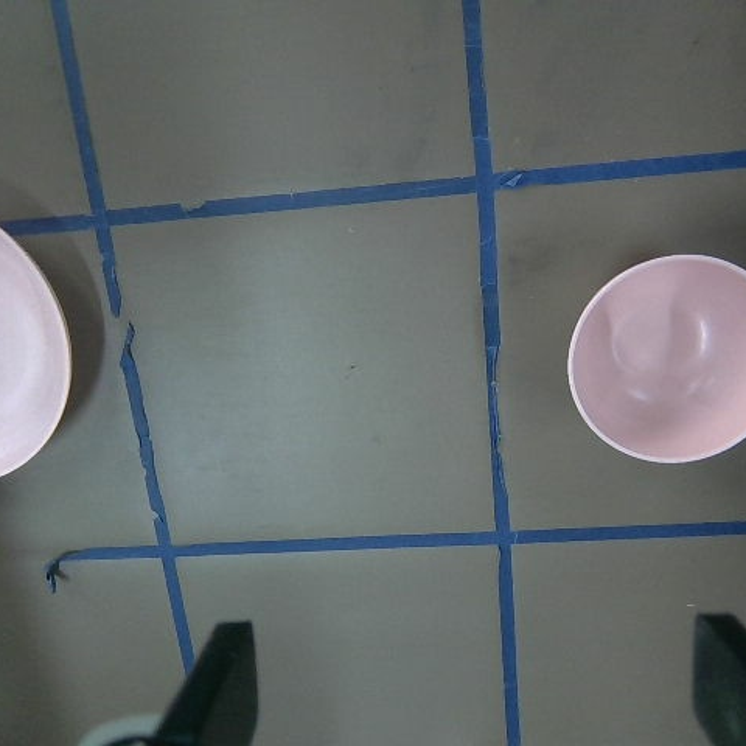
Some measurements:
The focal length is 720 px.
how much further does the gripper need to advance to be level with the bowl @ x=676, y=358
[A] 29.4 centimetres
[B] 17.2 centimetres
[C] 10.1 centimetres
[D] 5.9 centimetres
[A]
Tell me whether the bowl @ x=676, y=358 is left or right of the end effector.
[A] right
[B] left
[A]
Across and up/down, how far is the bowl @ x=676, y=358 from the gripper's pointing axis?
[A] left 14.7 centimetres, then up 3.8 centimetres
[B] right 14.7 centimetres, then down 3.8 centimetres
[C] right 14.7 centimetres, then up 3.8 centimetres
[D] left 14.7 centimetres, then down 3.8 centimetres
[C]
